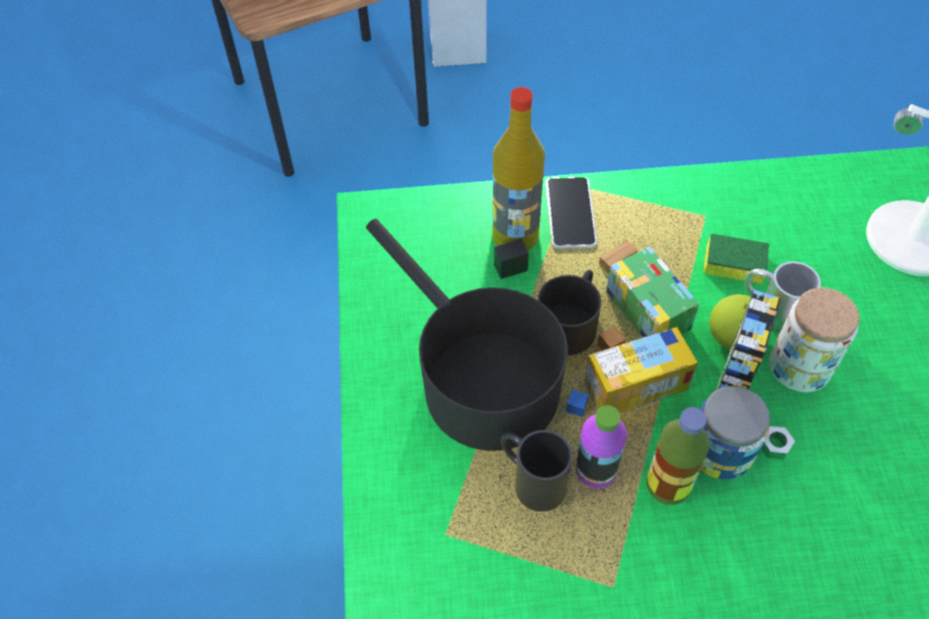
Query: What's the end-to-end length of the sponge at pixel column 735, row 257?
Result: roughly 0.1 m
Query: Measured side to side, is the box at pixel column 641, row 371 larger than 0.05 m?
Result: yes
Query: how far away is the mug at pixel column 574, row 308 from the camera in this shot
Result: roughly 1.5 m
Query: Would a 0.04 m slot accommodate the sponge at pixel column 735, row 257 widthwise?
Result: no
